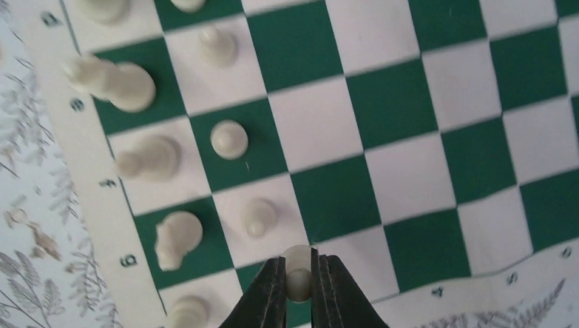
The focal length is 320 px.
Estimate the distance that separates the point at (422, 207) and the knight located at (177, 237). Report lengths in cm. A rough figure will do. Say it as you would aloud. -> Eleven centimetres
Can you tell how far the knight located at (177, 237) is from the camera in cm? A rough figure will do. Say it as you would aloud. -> Thirteen centimetres
The point at (242, 281) and the white pawn located at (299, 270): which of them is farther from the lens? -> The point at (242, 281)
For this image, determine the depth of the point at (462, 149). Report lengths in cm. A rough figure will do. Say it as you would aloud. -> Fifteen centimetres
Tell me how far into the scene the point at (385, 198) sits, measured from the camera. Report lengths in cm. A rough figure will do. Say it as you would aloud. -> Fifteen centimetres
Say the depth of the point at (324, 155). Report lengths in cm. A rough figure will do. Say it as you would aloud. -> Fifteen centimetres
Next, the distance between the point at (324, 155) and the white pawn located at (299, 270). Report lengths in cm. A rough figure will do. Say it as you would aloud. -> Seven centimetres
